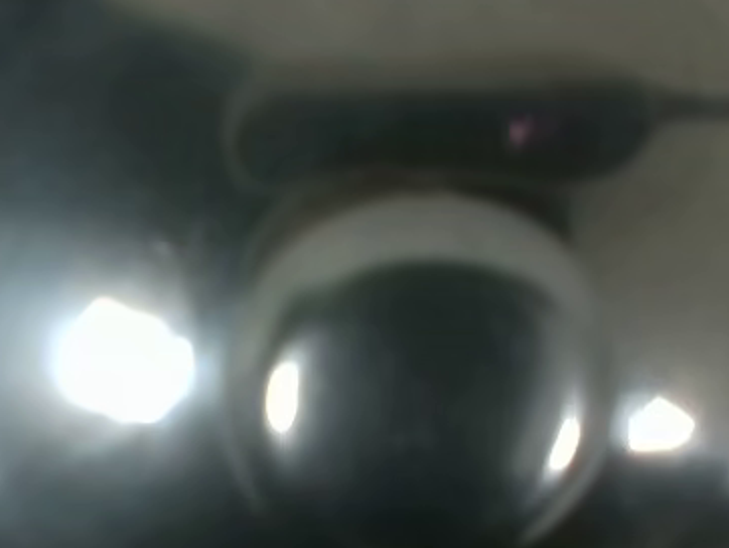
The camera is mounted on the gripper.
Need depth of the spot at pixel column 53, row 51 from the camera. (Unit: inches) Looks like 7.1 inches.
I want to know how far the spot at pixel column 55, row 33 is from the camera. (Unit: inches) Somewhere near 7.1 inches.
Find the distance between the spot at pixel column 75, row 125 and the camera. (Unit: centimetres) Somewhere near 18.1 centimetres.
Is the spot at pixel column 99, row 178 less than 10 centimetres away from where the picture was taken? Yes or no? No
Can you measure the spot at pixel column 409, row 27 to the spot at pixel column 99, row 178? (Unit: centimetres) Approximately 5.2 centimetres.
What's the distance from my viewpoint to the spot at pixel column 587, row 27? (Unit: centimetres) The spot at pixel column 587, row 27 sits about 19.4 centimetres away.
